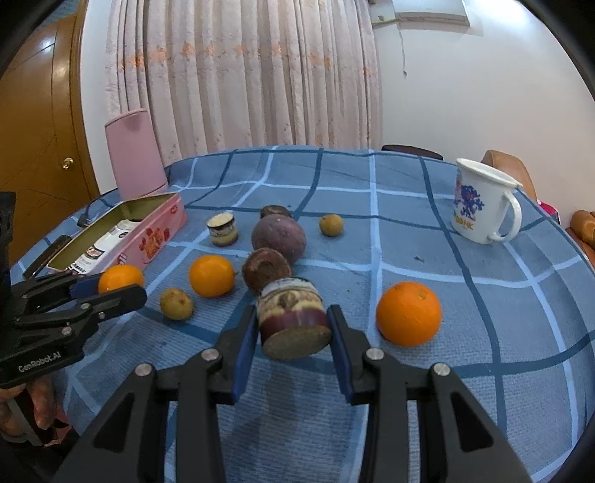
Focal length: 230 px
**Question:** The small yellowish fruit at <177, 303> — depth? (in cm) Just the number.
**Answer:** 15.9

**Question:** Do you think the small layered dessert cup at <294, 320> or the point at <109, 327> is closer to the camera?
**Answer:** small layered dessert cup at <294, 320>

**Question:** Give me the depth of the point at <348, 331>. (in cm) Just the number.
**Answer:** 9.1

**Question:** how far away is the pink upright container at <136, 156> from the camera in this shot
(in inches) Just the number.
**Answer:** 15.8

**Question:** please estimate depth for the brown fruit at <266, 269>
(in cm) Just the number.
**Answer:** 17.6

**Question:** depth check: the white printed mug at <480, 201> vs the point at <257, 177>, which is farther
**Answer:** point at <257, 177>

